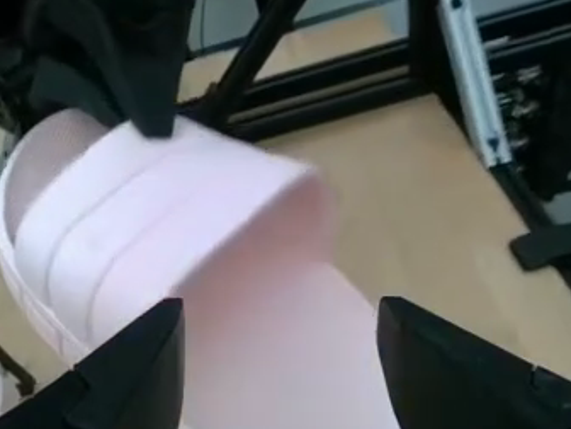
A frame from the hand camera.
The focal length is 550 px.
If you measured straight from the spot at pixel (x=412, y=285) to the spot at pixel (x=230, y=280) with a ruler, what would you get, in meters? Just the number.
0.256
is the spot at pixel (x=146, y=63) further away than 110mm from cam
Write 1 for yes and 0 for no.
1
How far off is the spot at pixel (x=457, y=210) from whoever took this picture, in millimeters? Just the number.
441
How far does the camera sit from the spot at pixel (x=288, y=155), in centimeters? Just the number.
53.1
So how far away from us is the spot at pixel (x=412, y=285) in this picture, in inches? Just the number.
15.8
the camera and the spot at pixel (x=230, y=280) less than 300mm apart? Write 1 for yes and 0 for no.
1
